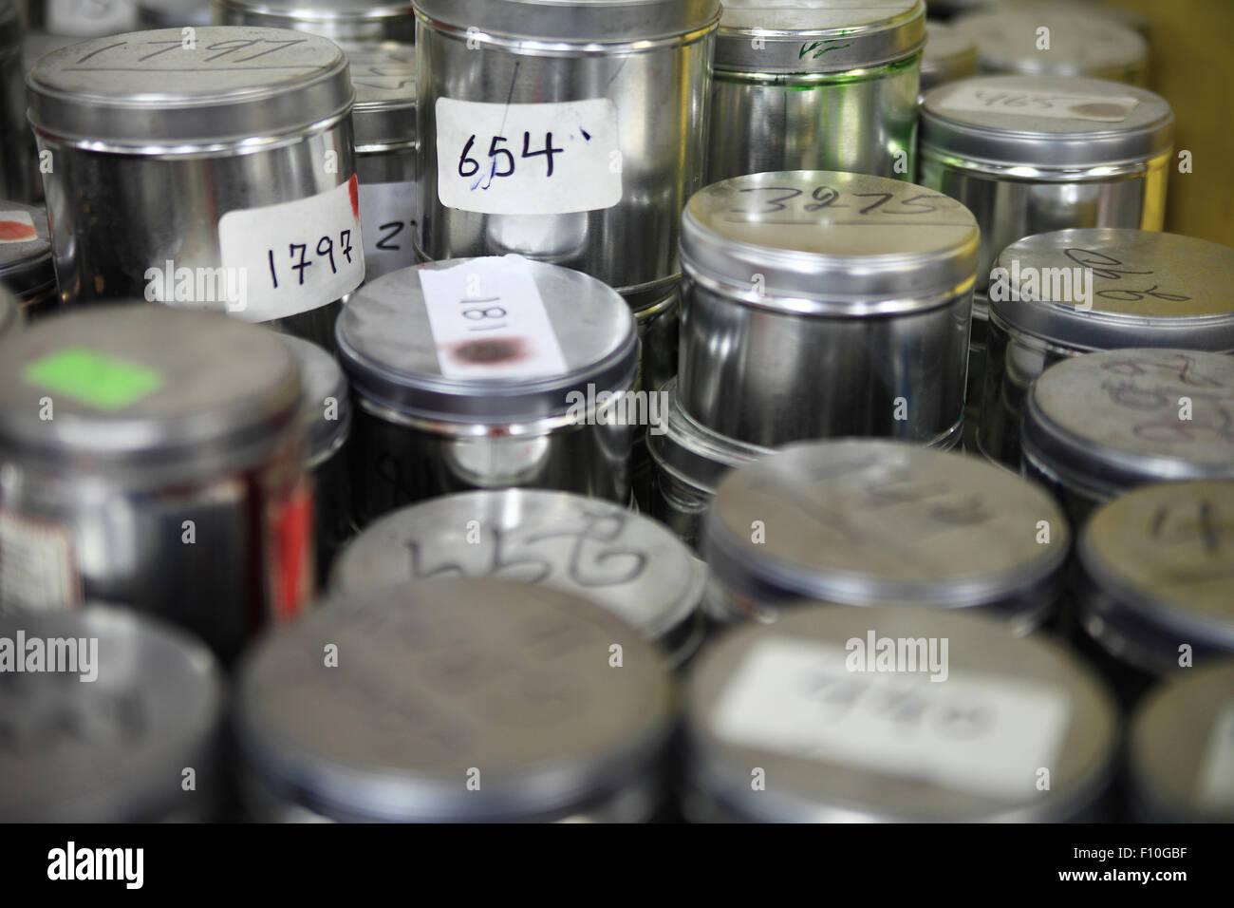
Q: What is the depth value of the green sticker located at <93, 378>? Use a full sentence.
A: The picture puts the green sticker located at <93, 378> at a depth of 48.3 cm.
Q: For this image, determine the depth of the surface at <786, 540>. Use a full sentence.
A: The camera sees the surface at <786, 540> at a depth of 51.1 cm.
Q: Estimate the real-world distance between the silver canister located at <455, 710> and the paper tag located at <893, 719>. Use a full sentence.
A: The straight-line distance between the silver canister located at <455, 710> and the paper tag located at <893, 719> is 9.9 cm.
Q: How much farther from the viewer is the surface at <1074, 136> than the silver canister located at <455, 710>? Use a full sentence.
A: The surface at <1074, 136> is farther from the camera than the silver canister located at <455, 710> by 26.8 cm.
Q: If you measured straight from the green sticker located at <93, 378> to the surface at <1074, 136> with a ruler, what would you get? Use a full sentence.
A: The vector from the green sticker located at <93, 378> to the surface at <1074, 136> has a length of 38.5 cm.
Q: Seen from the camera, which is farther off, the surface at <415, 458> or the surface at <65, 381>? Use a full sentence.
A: Out of the surface at <415, 458> and the surface at <65, 381>, the one further from the camera is the surface at <415, 458>.
